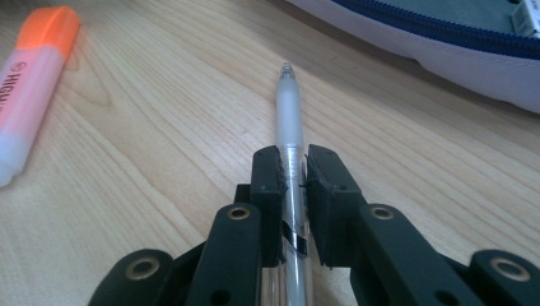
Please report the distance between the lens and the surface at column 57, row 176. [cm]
The camera is separated from the surface at column 57, row 176 by 12.1 centimetres.
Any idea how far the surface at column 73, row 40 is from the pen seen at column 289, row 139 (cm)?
Measured point to point, the surface at column 73, row 40 and the pen seen at column 289, row 139 are 15.9 centimetres apart.
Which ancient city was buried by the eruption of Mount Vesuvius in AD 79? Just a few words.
Pompeii, in Roman Italy
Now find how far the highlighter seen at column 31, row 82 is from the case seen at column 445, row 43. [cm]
A straight line from the case seen at column 445, row 43 to the highlighter seen at column 31, row 82 would be 19.0 centimetres long.
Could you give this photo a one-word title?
Grasp
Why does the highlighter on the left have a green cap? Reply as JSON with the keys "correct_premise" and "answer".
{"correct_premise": false, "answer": "The highlighter's cap is orange, not green."}
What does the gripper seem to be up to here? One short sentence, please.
It seems to be picking up or placing an item of stationery.
